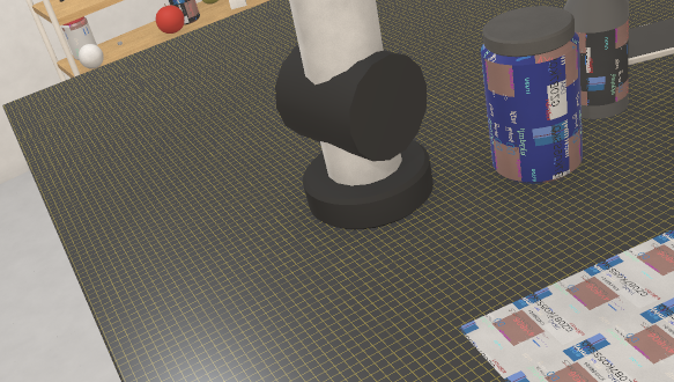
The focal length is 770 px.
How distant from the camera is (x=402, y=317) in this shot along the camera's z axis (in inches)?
24.11

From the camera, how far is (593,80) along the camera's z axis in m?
0.783

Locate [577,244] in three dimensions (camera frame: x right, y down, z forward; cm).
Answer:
(19.8, 4.5, 64.5)

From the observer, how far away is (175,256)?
0.751 metres

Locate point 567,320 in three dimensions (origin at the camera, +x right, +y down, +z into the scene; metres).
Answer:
(0.170, 0.095, 0.575)

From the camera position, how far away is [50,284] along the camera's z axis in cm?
192.1

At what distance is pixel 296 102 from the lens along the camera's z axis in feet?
2.304

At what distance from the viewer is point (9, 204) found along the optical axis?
7.669 feet

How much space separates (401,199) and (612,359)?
0.800 feet

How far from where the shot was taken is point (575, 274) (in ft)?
2.016

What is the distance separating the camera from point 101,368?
63.38 inches

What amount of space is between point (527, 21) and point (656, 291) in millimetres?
254

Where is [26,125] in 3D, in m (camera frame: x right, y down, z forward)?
(-0.457, -0.096, 1.118)

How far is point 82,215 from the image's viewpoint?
0.857 m

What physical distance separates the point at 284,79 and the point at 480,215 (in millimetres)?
217

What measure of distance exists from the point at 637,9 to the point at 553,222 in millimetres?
462
